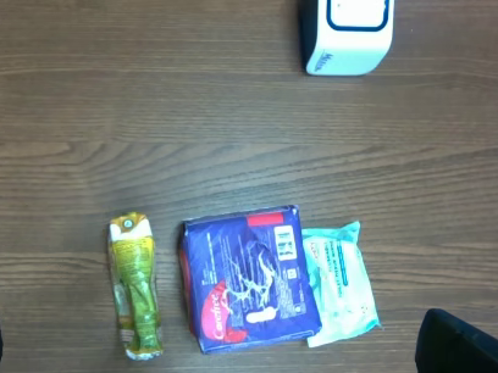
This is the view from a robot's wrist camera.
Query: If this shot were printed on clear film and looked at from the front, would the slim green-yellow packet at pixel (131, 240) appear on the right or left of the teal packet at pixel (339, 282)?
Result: Left
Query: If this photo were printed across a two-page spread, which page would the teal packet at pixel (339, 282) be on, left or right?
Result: Right
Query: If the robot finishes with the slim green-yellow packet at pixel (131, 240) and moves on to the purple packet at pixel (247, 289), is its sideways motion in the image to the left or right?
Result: Right
